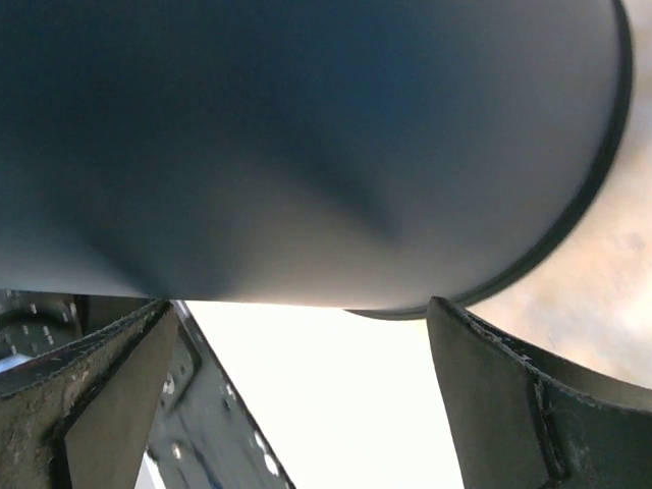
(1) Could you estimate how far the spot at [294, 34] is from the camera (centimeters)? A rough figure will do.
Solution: ~8 centimeters.
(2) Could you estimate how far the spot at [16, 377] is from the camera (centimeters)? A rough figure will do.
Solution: ~8 centimeters.
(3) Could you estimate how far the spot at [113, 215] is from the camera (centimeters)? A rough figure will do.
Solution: ~8 centimeters.
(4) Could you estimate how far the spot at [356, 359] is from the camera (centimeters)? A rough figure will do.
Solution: ~26 centimeters.
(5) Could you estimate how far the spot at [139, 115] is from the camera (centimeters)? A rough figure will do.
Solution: ~7 centimeters.
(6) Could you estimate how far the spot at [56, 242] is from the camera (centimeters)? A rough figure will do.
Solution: ~8 centimeters.
